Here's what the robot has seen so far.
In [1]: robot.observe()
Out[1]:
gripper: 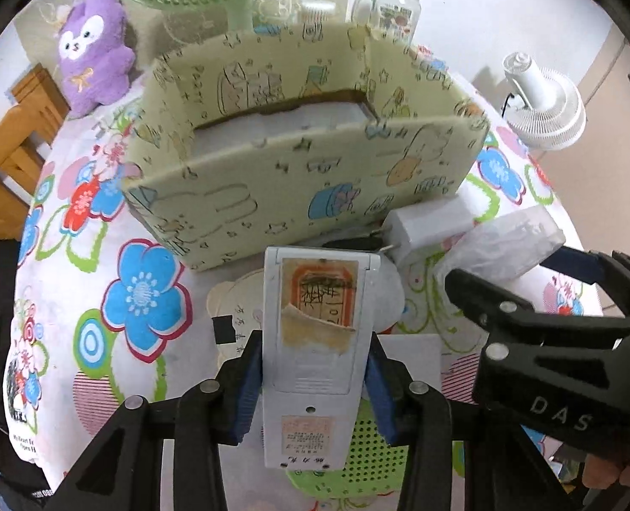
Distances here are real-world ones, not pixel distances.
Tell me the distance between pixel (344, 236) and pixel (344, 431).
approx. 125 millimetres

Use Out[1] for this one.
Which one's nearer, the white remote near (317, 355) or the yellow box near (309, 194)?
the white remote

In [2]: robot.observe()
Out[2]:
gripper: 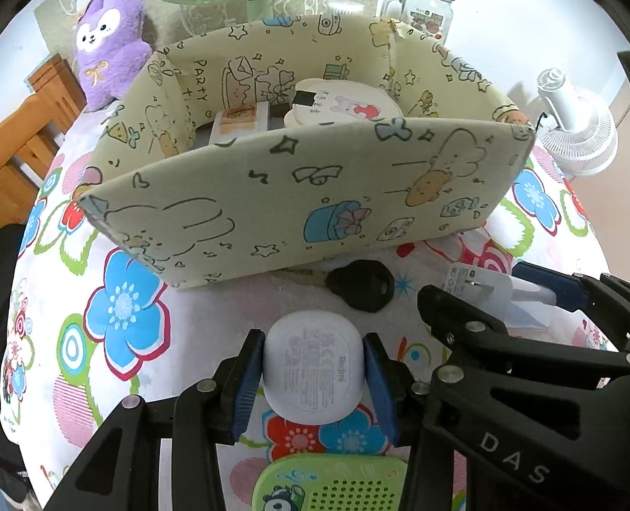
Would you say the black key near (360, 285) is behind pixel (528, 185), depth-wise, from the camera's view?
no

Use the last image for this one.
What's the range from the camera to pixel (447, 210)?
approx. 123 millimetres

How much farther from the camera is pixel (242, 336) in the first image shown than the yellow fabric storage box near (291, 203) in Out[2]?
59 millimetres

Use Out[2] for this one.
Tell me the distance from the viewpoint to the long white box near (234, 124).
approx. 167 millimetres

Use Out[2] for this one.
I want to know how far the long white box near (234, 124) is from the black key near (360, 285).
approx. 142 millimetres

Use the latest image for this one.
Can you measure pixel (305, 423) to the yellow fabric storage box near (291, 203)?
approx. 90 millimetres

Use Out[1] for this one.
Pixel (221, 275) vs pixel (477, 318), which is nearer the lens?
pixel (477, 318)

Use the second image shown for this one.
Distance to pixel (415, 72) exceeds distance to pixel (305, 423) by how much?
approx. 55 millimetres

